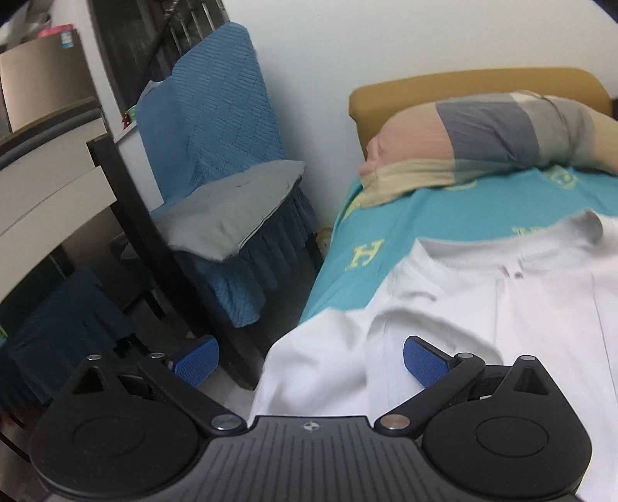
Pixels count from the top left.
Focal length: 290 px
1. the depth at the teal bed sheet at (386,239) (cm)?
33.1 centimeters.
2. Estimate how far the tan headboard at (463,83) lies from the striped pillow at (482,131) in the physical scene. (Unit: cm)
35.7 centimeters.
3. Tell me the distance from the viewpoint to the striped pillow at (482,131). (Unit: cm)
35.7 centimeters.
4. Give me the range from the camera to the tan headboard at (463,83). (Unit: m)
0.556 meters.
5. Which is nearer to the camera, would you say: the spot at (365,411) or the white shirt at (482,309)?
The spot at (365,411).
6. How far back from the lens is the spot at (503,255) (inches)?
8.8 inches.
